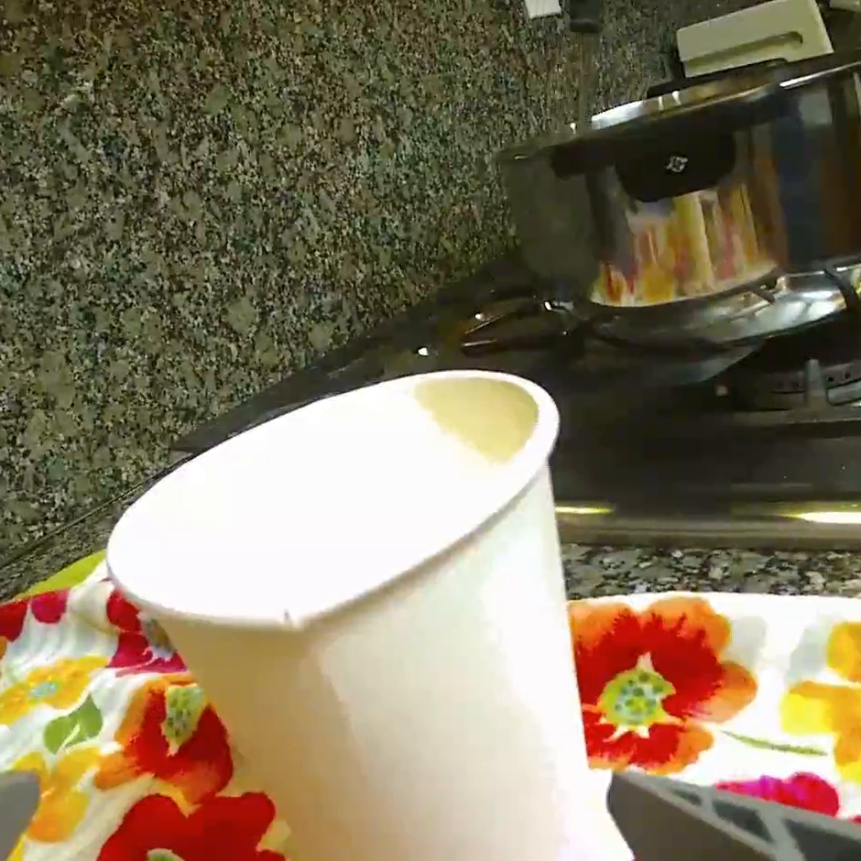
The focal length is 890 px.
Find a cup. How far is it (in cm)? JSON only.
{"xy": [324, 637], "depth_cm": 12.5}
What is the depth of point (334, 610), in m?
0.121
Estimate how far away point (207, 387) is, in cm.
68.3
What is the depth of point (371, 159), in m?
0.789
